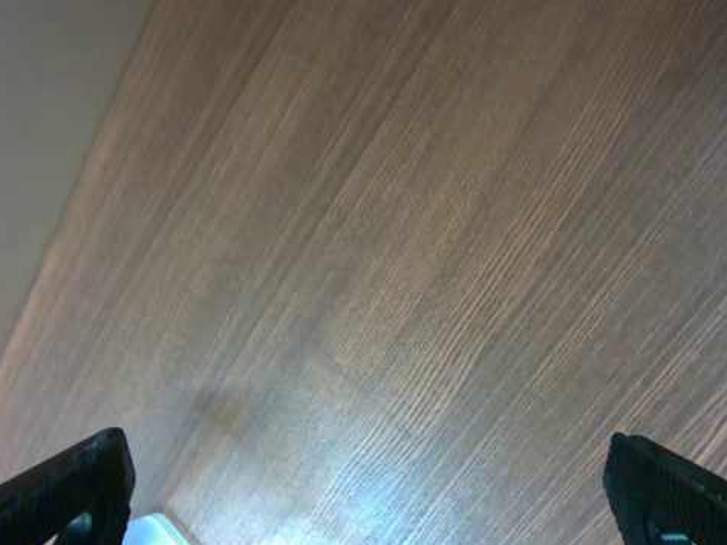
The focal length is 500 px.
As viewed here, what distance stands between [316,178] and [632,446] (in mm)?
299

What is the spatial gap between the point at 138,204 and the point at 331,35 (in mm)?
215

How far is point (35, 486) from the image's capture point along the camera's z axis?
0.070 metres

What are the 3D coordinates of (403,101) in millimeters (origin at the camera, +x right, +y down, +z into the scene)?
(27, -114, 331)

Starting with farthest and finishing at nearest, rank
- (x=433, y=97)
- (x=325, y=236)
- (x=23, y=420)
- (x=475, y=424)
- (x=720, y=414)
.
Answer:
(x=23, y=420) > (x=325, y=236) > (x=433, y=97) > (x=475, y=424) > (x=720, y=414)

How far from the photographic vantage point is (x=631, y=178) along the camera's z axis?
0.886 feet

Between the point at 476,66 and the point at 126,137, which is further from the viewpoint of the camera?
the point at 126,137

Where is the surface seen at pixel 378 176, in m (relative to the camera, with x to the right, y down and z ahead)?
(0.011, -0.065, 0.336)

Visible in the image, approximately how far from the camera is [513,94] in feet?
0.986

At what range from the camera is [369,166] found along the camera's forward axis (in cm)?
33.9

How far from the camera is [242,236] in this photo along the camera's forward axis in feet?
1.251

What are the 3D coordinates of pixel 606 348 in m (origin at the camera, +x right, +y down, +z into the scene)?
(0.135, 0.042, 0.270)

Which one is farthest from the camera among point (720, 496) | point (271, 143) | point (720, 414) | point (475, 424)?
point (271, 143)

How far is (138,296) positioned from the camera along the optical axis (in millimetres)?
424

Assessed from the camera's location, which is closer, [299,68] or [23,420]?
[299,68]

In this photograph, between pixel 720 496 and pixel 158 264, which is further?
pixel 158 264

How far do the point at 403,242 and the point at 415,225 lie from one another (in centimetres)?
1.4

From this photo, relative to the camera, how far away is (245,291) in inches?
14.84

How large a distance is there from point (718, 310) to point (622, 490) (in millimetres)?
212

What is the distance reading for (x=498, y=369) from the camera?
0.295m

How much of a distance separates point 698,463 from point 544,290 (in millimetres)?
118

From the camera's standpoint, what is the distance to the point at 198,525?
0.383 m
